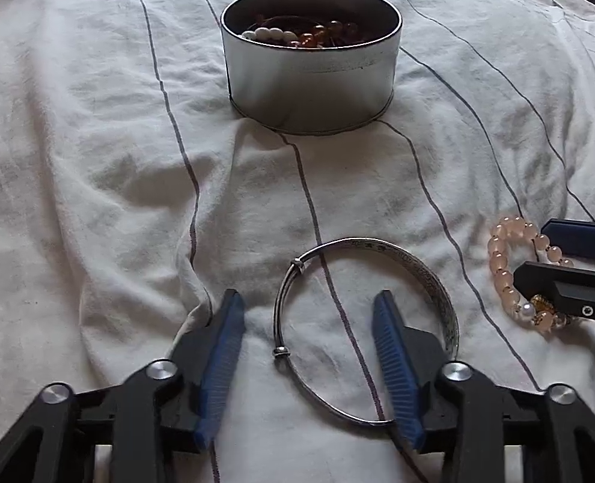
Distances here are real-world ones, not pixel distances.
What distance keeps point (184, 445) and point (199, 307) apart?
0.164 feet

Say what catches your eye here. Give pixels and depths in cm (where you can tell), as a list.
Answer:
- silver bangle [418,263]
- round metal tin [308,85]: 15.9 cm

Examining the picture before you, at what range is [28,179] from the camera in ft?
0.413

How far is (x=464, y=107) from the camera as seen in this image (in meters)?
0.187

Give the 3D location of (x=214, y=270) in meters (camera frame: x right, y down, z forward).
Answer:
(-0.028, 0.010, 0.123)

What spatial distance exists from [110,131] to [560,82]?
0.995ft

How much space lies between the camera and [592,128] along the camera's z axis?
19.3cm

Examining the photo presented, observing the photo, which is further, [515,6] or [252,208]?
[515,6]

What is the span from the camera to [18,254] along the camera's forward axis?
0.366 feet

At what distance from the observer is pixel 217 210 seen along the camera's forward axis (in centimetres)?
13.0

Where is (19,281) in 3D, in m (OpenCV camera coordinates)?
(-0.100, 0.017, 0.106)

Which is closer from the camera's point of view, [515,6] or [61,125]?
[61,125]

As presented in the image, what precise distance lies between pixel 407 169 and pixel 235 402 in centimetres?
12.1

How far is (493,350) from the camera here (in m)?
0.117

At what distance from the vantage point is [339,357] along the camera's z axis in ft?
0.381

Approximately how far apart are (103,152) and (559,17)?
0.523m

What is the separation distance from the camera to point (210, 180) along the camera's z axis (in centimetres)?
13.4

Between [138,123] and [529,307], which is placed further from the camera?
[138,123]
